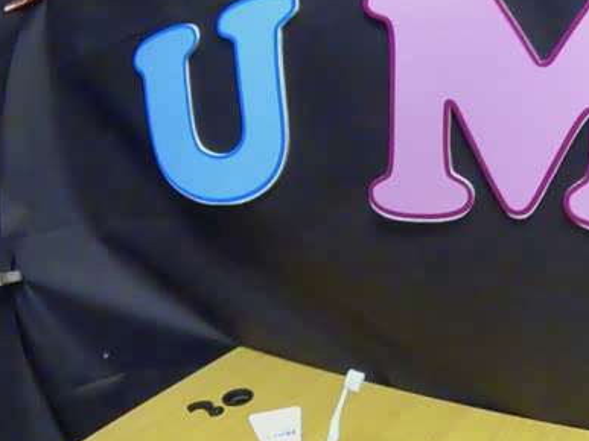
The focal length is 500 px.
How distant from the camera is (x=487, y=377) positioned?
1.869 feet

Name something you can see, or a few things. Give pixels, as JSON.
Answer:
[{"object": "toothbrush", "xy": [337, 428]}]

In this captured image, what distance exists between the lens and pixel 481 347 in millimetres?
548

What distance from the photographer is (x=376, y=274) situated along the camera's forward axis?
0.60 metres

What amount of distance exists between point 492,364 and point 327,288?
25.0cm

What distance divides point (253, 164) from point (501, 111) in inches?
12.84

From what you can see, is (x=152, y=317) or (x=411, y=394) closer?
(x=411, y=394)

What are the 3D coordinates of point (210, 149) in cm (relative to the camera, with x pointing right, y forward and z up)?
(-12.4, 67.9, 11.1)

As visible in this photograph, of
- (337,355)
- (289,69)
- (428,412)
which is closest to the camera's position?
(289,69)

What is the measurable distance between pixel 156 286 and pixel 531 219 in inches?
30.22

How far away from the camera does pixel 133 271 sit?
3.270ft

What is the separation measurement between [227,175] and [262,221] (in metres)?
0.09

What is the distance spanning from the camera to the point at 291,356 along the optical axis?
2.794 feet

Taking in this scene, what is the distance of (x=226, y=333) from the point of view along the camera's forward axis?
93.9 centimetres

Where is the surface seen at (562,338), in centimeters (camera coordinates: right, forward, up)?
(29.3, 46.5, -14.7)

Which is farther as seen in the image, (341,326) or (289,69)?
(341,326)

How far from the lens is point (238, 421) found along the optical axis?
2.338 feet

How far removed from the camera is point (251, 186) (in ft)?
2.14
